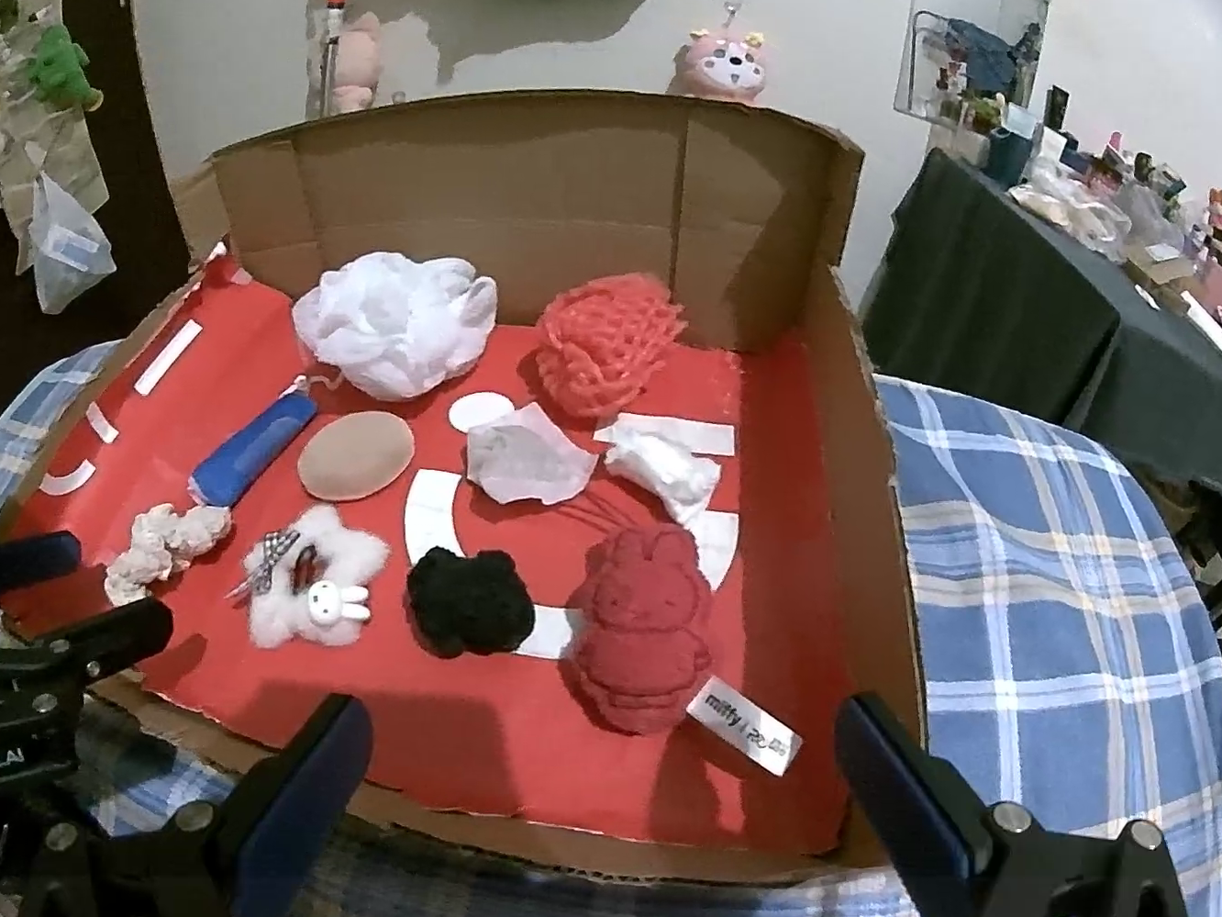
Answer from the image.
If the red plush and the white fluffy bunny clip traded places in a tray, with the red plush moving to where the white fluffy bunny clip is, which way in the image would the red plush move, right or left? left
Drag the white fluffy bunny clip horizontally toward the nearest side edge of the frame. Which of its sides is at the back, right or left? right
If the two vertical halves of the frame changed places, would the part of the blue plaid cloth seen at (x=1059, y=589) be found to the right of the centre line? no
